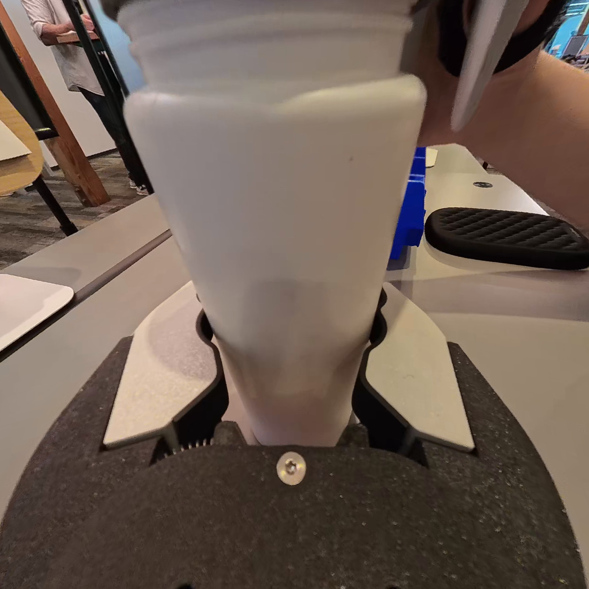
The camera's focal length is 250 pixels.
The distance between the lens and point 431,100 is 0.154m.
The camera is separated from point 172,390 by 0.068m.
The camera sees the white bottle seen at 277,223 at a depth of 0.053m.
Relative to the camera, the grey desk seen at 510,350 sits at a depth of 0.215m.
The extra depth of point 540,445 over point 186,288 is 0.048m.
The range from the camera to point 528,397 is 0.185m.
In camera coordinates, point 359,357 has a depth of 0.101m.
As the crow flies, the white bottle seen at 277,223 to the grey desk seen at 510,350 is 0.259m.
